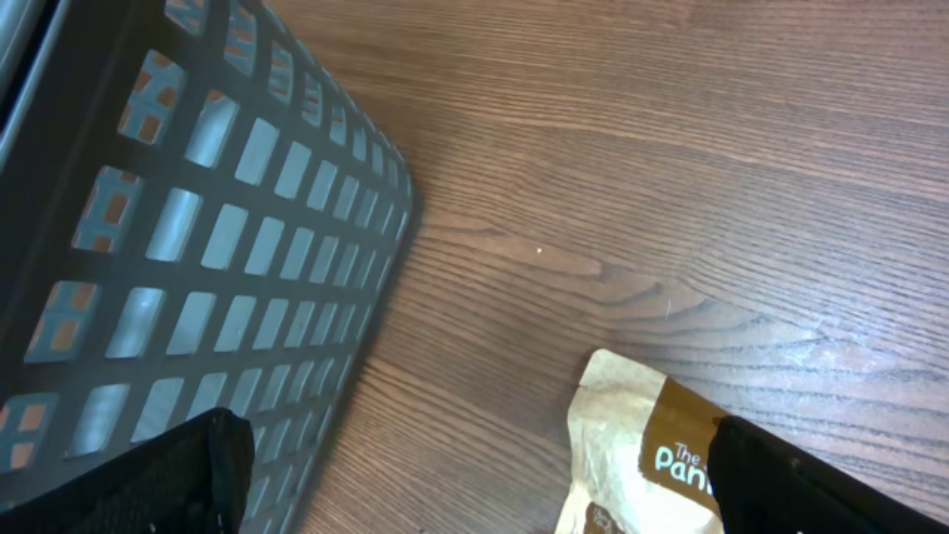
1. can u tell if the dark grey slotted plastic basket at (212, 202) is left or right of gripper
left
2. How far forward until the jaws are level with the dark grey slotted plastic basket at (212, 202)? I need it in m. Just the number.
0.097
